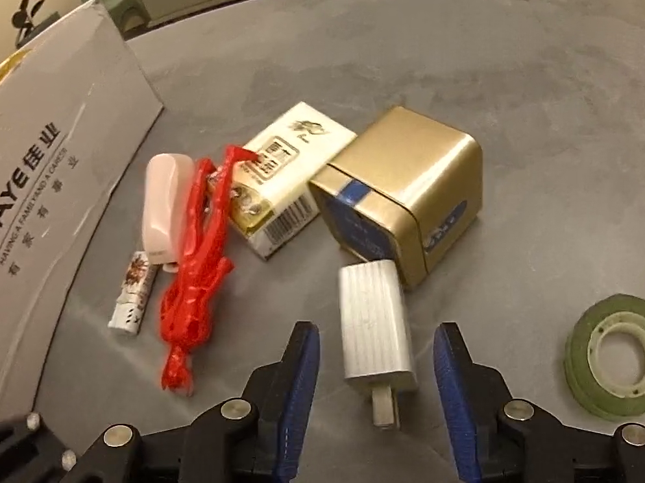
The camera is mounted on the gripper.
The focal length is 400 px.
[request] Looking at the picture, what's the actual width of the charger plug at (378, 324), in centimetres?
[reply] Around 2.2 centimetres
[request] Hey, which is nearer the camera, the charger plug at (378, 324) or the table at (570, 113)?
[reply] The charger plug
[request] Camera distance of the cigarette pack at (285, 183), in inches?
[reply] Around 7.1 inches
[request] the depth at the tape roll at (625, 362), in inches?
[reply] Around 5.0 inches
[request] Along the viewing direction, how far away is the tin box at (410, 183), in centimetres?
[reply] Around 13.8 centimetres
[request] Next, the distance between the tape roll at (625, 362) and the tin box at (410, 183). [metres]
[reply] Around 0.110 metres
